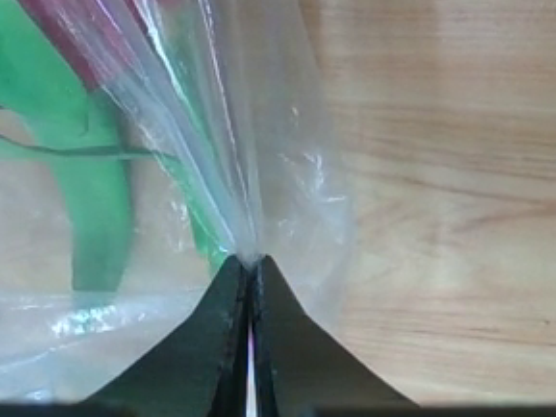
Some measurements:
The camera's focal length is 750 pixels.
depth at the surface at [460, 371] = 7 inches
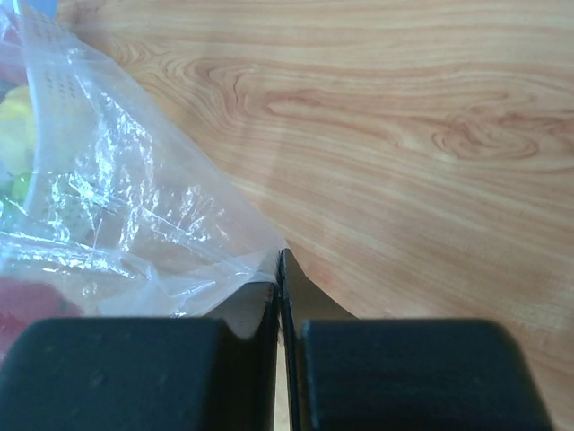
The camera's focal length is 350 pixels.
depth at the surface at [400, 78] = 8 inches
